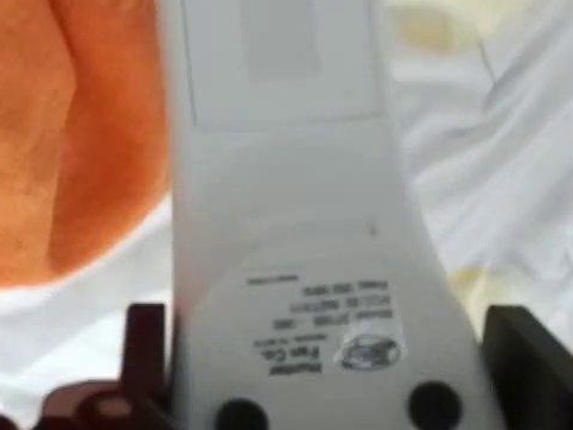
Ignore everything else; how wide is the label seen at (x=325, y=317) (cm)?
1.6 cm
